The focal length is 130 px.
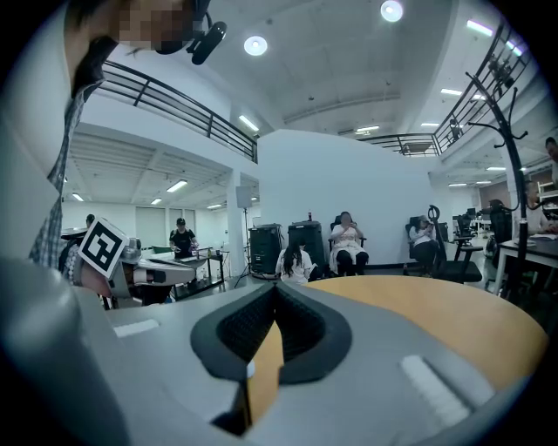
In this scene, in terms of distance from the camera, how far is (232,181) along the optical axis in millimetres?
2357

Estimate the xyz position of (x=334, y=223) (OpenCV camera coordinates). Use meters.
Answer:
(0.947, 0.046, 2.153)

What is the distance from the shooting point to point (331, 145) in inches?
87.08

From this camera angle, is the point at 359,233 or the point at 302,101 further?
the point at 302,101

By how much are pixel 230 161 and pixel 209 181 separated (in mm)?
1221

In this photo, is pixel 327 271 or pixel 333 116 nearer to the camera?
pixel 327 271

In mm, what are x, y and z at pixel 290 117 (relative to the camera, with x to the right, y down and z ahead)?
(435, -3788, 4085)

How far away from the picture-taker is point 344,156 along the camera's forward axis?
6.967 feet

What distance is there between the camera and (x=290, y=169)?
2.539 meters

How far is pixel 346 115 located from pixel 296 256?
5164 mm

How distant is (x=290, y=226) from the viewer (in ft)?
6.678

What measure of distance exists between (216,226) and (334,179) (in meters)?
5.002

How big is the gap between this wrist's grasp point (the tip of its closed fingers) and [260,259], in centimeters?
215.0

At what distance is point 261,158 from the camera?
112.17 inches

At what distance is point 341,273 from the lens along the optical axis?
175.7 centimetres

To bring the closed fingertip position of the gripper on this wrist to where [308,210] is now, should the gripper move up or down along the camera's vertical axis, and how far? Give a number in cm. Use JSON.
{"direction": "up", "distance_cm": 24.5}

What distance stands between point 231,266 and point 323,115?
5.400m

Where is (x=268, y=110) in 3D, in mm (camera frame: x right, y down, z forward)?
(-304, -3411, 3361)

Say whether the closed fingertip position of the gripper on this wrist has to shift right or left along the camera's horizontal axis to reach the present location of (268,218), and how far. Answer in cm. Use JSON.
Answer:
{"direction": "left", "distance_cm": 19.8}

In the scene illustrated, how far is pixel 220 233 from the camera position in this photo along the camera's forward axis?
17.715 ft

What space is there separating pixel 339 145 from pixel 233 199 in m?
2.225

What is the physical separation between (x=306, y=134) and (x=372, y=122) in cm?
369.6

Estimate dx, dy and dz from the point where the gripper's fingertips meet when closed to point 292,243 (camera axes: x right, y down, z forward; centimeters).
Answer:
(16.9, 21.8, 144.1)

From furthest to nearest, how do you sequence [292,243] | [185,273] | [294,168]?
[294,168] → [292,243] → [185,273]

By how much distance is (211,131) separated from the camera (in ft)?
6.853

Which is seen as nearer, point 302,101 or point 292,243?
point 292,243

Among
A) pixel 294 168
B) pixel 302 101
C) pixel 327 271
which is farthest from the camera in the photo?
pixel 302 101
